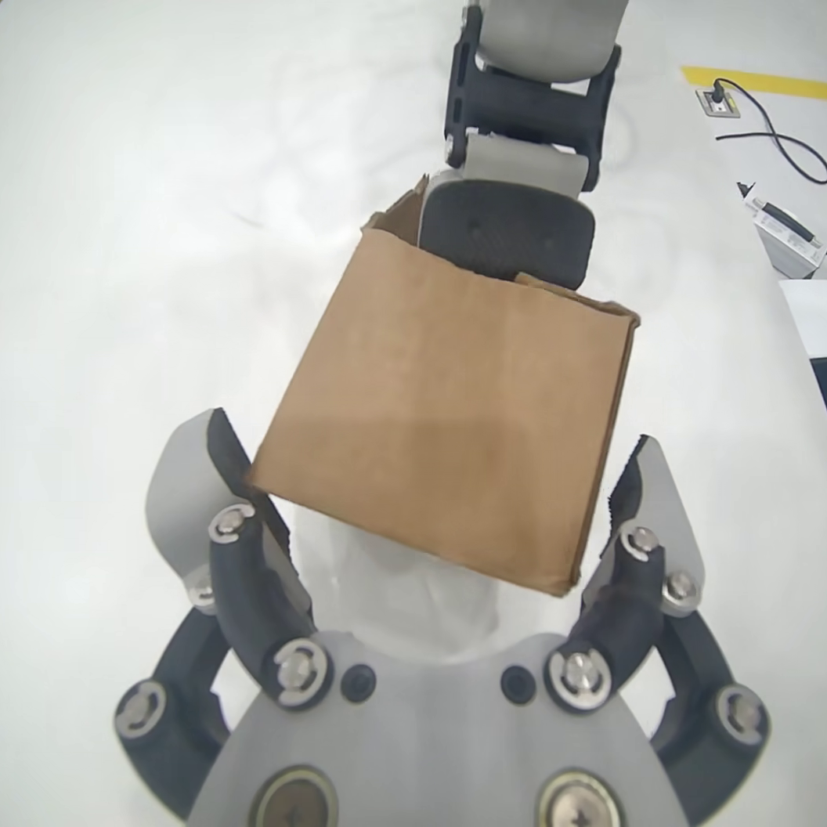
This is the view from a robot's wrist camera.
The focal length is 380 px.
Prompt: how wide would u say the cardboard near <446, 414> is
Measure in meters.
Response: roughly 0.086 m

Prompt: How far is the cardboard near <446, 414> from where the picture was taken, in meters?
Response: Around 0.100 m.

